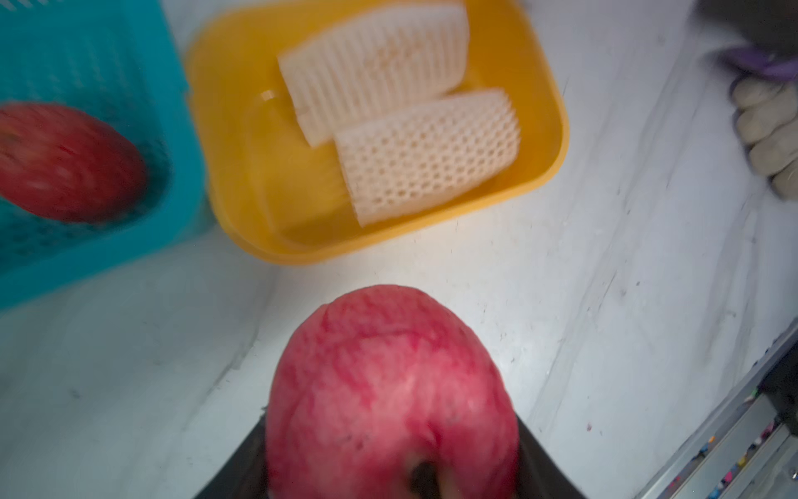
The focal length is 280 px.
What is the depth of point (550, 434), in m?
0.235
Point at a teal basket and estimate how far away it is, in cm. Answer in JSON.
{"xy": [87, 54], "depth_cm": 22.7}
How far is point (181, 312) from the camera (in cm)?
21.0
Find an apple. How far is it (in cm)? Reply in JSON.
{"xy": [392, 406], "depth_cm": 5.7}
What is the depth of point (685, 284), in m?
0.276
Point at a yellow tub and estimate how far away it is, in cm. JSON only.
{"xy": [284, 210], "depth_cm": 22.9}
